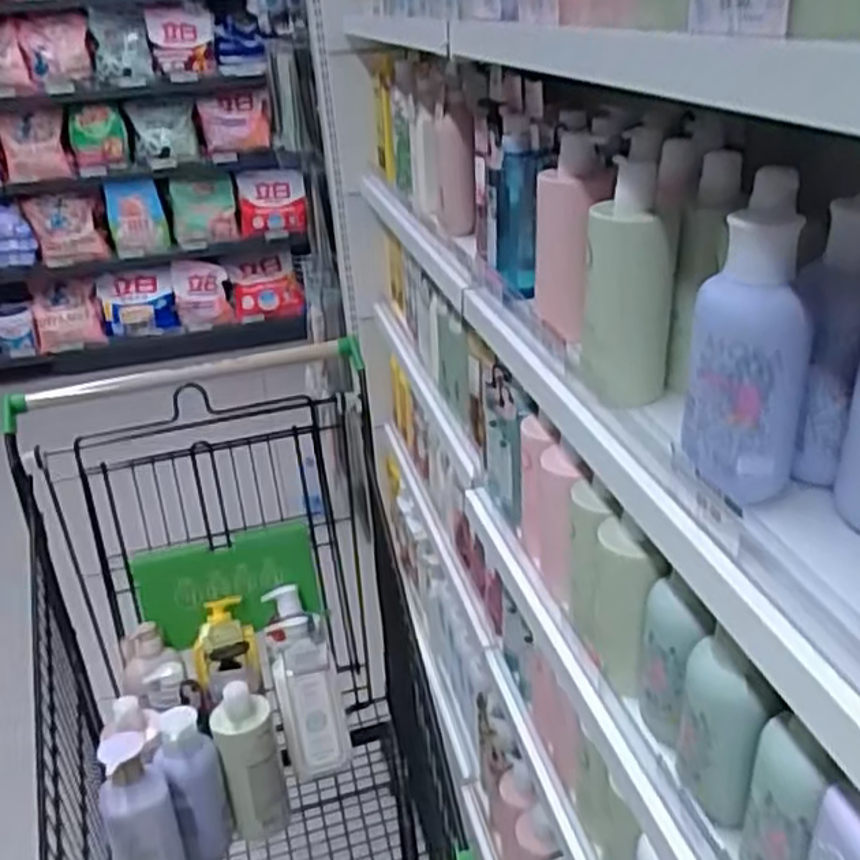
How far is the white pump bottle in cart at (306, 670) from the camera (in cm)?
122.5
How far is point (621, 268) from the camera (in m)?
0.718
